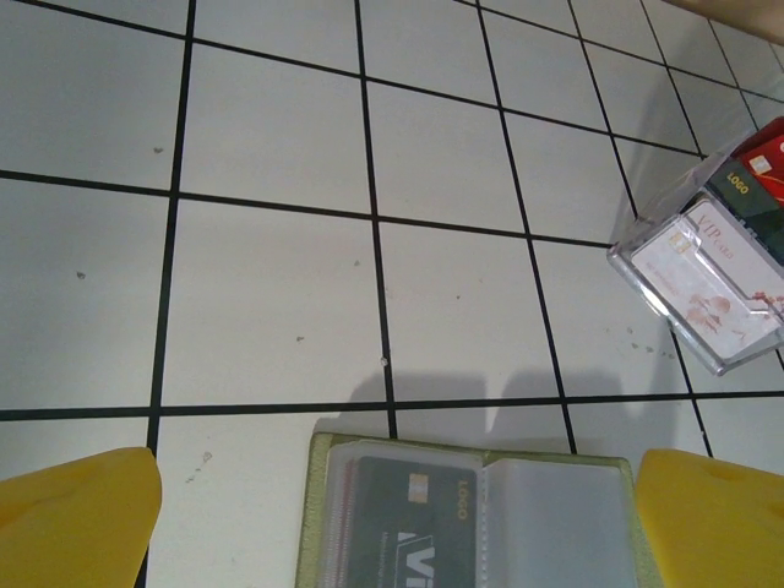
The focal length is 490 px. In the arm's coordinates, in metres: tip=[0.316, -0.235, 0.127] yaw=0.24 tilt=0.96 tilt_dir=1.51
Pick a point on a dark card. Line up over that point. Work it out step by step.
Dark card: at (409, 534)
Where the gripper would land: (281, 497)
Gap right in the picture: about 0.050 m
Gap up in the picture: about -0.013 m
Picture right, in the arm's axes = (cos(yaw), sin(yaw)) = (cos(0.24), sin(0.24)) = (0.971, 0.238)
Picture up, in the arm's axes = (-sin(yaw), cos(yaw)) = (-0.238, 0.971)
Move = gap right * picture right + gap up * picture up = 0.050 * (0.971, 0.238) + (-0.013) * (-0.238, 0.971) = (0.052, -0.001) m
Goal = tip + move = (0.316, -0.235) + (0.052, -0.001) = (0.368, -0.236) m
Length of the move = sqrt(0.052^2 + (-0.001)^2) = 0.052 m
Lined up already (within 0.02 m)? 0.052 >= 0.02, so no
